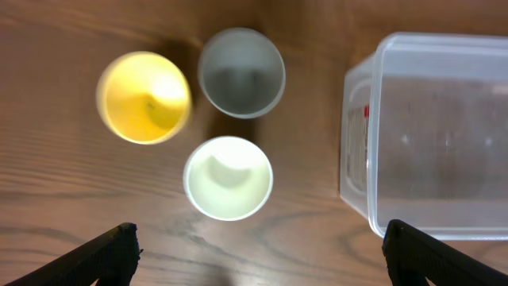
Question: Do you know how far the fingertips are from the yellow cup at pixel <144, 91>? Roughly is fine.
Answer: 10 inches

Question: Compute the distance along the gripper's forward axis from the finger tips to the container at pixel <424, 146>. Roughly is fine.
Answer: 9 inches

Question: sideways move needed to align with the container at pixel <424, 146>? Roughly is fine.
Answer: 9 inches to the right

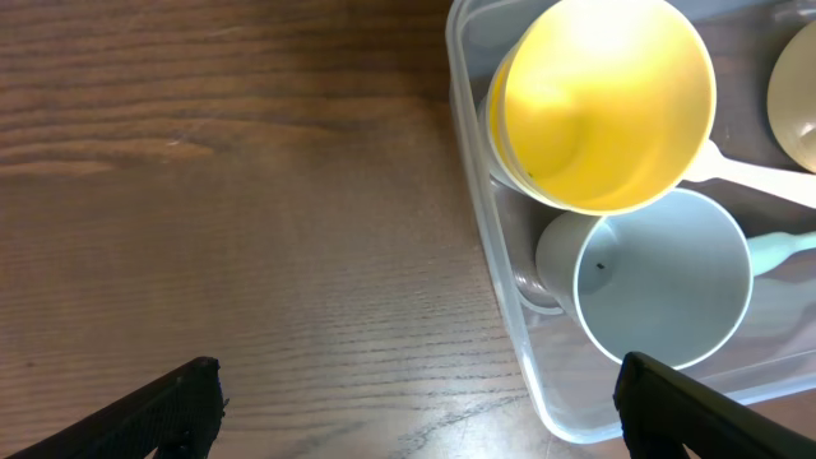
Question: Do you know how far the fingertips are from the container at pixel <760, 369>? Roughly is fine.
Answer: 11 inches

